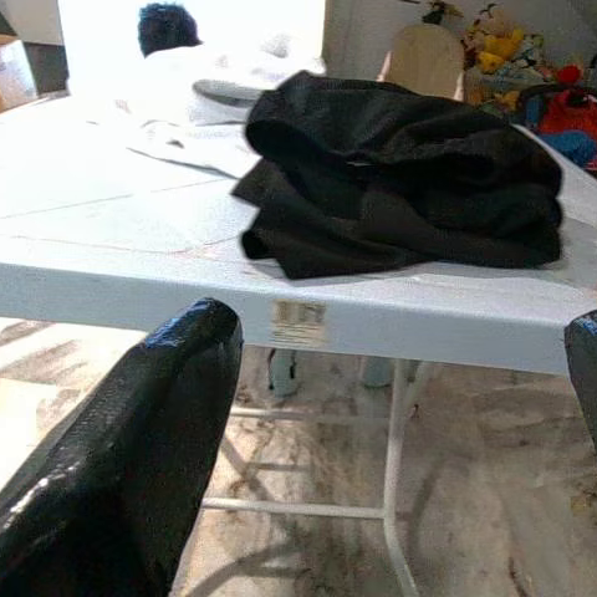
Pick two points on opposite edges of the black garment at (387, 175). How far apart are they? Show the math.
Physical span ≈ 28.1 cm
Endpoints: (245, 175), (561, 175)
Apparent span = 561 − 245 = 316 px
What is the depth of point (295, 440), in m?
1.183
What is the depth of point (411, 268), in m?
0.348
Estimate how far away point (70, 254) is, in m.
0.317
